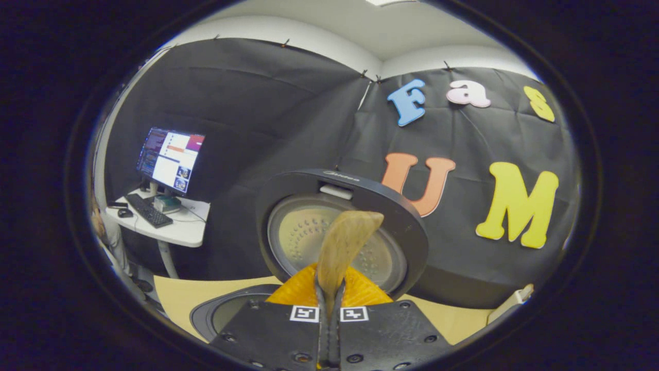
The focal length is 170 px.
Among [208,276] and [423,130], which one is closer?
[423,130]

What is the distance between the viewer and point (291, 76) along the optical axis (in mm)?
847

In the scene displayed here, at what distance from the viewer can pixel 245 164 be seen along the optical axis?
3.003 feet

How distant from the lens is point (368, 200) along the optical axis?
13.1 cm

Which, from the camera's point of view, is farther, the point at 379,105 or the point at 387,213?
the point at 379,105

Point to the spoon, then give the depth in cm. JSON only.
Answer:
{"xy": [344, 242], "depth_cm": 10.2}

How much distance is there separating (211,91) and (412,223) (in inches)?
52.88

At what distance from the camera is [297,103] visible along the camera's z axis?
0.914 m

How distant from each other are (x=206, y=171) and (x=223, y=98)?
0.573m

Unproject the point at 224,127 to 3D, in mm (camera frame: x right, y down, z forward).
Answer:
(-638, -523, 831)

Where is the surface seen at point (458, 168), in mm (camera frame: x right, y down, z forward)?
(528, -148, 517)

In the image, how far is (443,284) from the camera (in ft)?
1.458

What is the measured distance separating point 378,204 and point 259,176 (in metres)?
0.941

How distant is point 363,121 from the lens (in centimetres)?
98.7

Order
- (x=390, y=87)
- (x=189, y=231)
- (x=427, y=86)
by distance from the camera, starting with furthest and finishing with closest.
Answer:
(x=390, y=87)
(x=427, y=86)
(x=189, y=231)

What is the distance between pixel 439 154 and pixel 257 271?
130.0cm

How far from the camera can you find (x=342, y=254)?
10.2 centimetres

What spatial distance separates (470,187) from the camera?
18.24 inches
